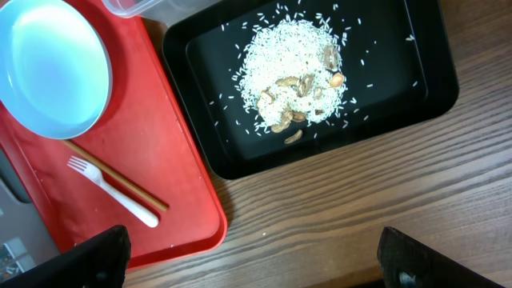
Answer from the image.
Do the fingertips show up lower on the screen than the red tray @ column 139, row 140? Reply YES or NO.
YES.
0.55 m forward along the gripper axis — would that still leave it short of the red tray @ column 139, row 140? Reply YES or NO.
NO.
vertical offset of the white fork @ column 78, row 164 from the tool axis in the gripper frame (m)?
Shift 0.117 m down.
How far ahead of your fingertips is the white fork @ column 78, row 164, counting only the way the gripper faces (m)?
Something like 0.264 m.
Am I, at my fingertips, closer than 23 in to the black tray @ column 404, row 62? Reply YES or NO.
YES.
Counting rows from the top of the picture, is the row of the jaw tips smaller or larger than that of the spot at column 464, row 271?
The row number is smaller for the jaw tips.
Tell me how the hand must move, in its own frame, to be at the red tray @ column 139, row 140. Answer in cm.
Move the gripper 16.1 cm left, 7.5 cm down and 25.7 cm forward.
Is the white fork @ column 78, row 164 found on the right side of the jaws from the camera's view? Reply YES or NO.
NO.
